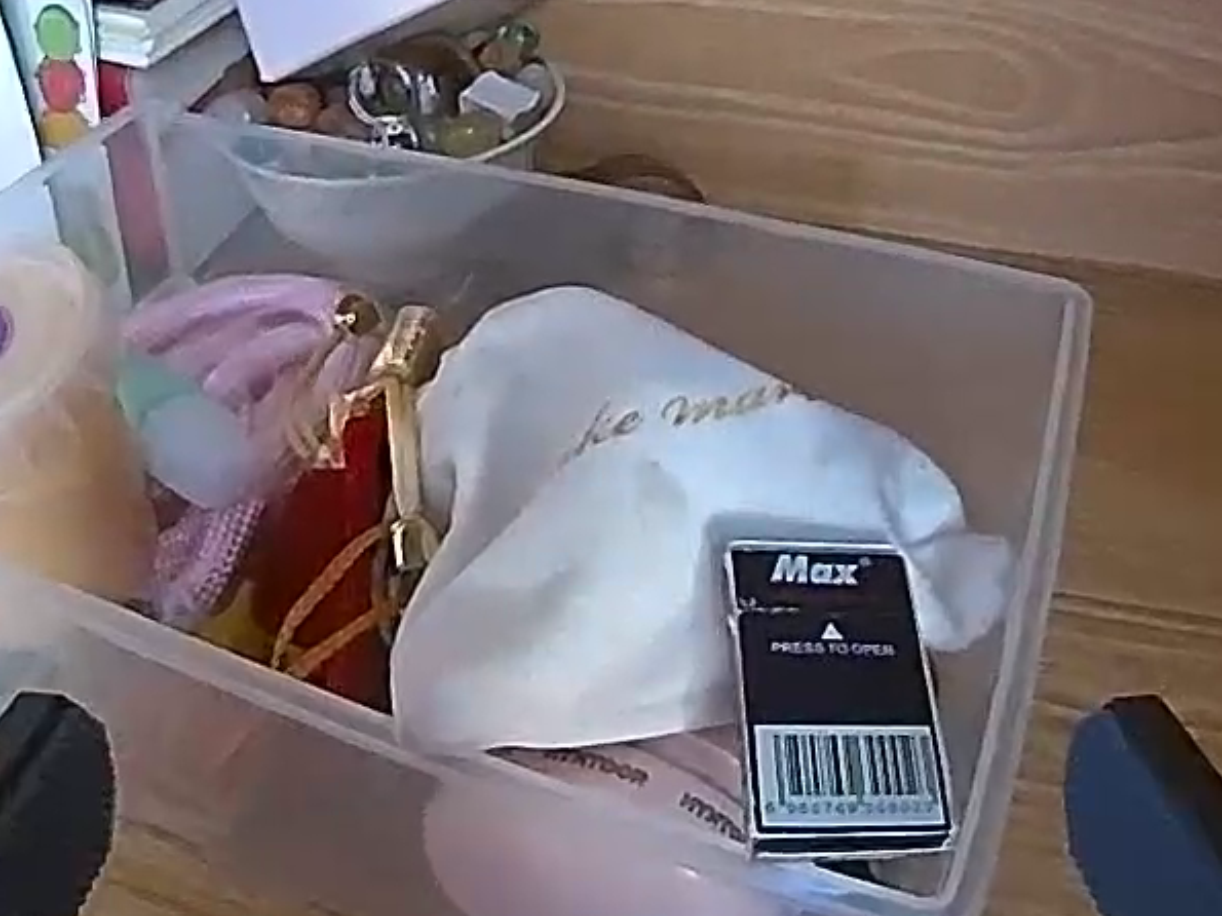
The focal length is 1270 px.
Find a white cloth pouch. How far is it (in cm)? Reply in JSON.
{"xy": [596, 459], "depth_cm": 18.7}
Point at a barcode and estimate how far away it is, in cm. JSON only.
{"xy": [812, 773], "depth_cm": 15.4}
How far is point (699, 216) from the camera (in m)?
0.28
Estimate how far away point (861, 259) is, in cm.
27.2
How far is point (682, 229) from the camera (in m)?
0.29
